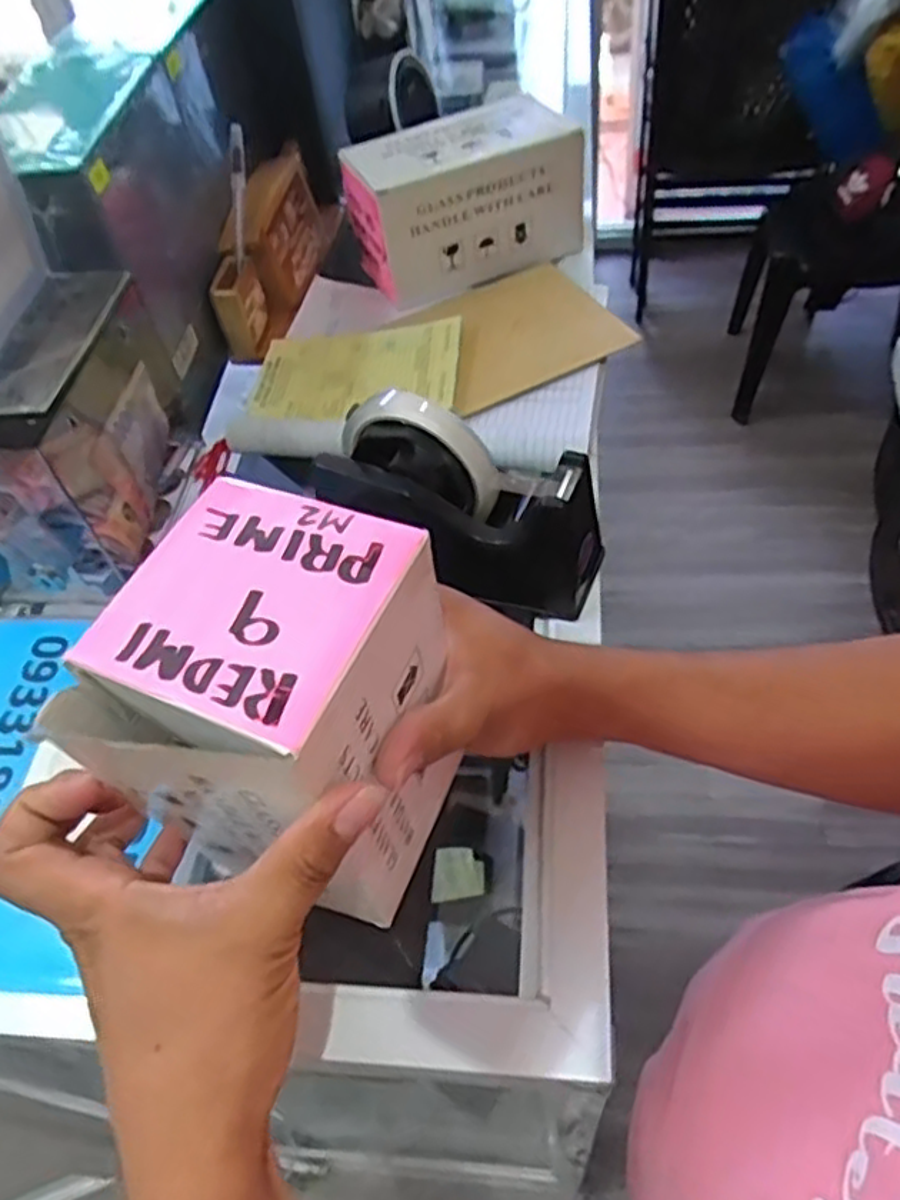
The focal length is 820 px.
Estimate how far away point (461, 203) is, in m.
0.623
